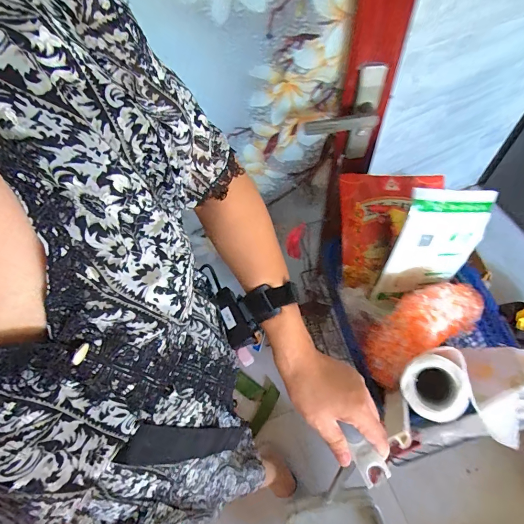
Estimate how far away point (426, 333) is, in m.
0.51
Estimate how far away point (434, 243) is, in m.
0.56
